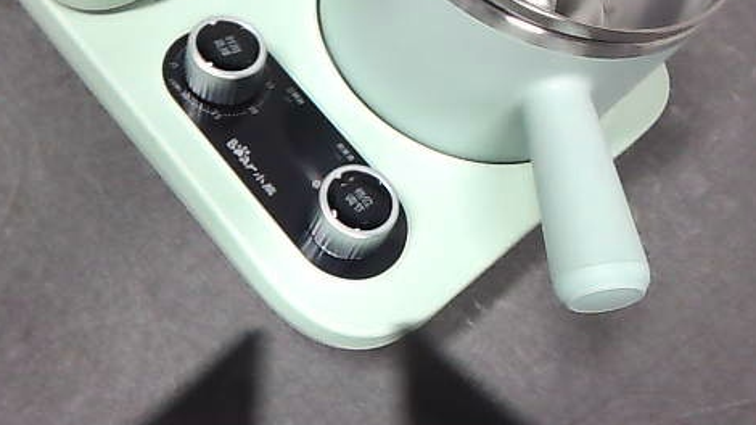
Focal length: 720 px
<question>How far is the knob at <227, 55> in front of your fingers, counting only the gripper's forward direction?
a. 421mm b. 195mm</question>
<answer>b.</answer>
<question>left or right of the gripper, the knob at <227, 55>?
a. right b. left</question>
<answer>b.</answer>
